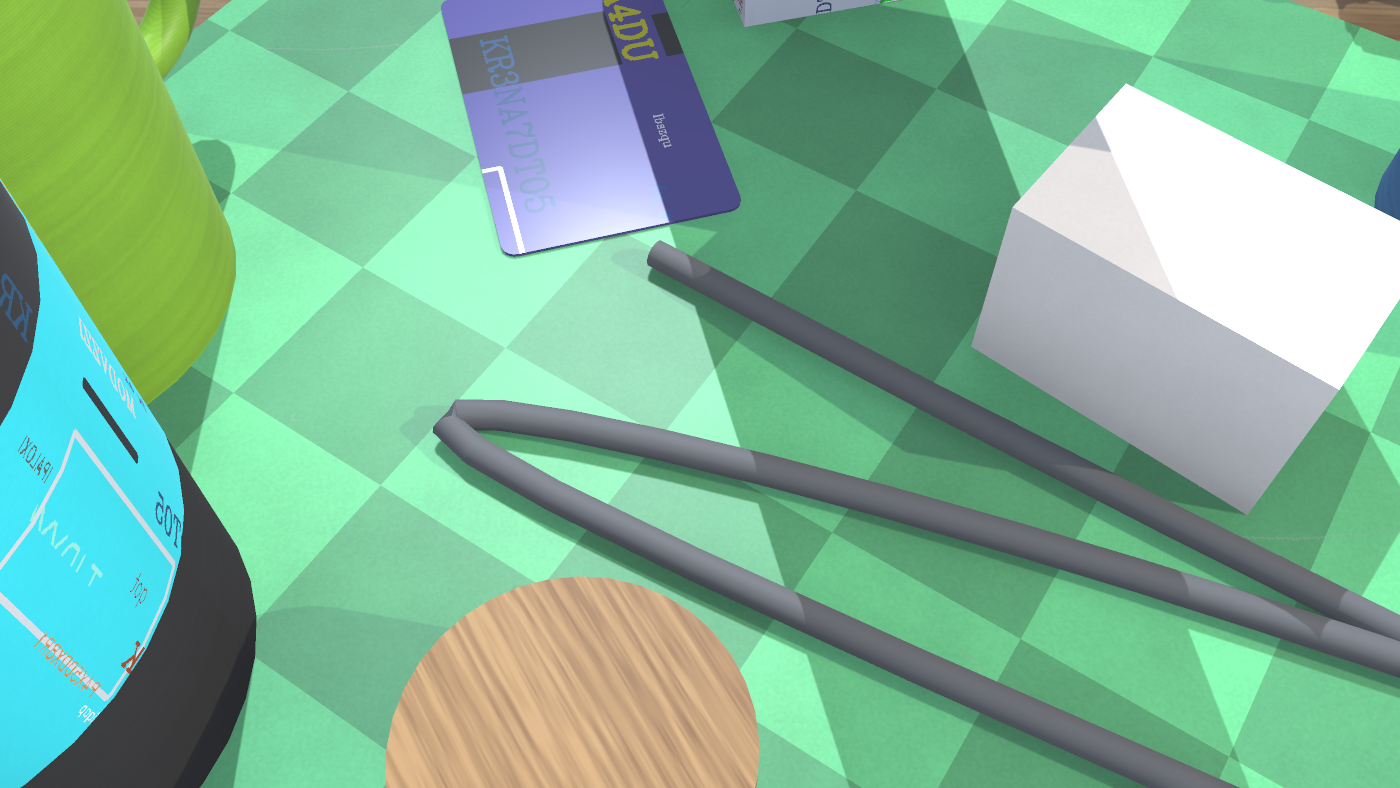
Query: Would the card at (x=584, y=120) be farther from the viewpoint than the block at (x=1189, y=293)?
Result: Yes
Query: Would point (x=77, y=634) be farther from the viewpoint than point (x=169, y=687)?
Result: No
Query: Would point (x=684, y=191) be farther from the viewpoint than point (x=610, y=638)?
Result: Yes
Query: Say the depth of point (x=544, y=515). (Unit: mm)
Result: 246
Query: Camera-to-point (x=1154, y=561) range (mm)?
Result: 241
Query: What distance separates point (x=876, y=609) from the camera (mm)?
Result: 235
